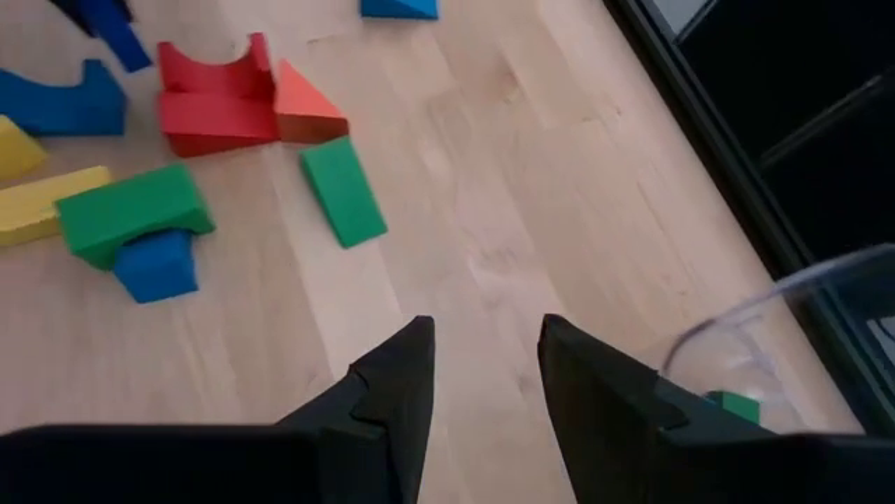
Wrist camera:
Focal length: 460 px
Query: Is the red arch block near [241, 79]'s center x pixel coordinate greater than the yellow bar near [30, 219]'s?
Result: Yes.
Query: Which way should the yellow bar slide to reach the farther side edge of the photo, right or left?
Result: Right.
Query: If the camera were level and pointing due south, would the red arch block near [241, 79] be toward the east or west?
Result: East.
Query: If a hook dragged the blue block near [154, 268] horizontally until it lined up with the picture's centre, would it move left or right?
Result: Right.
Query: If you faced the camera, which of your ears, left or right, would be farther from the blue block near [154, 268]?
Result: Left.
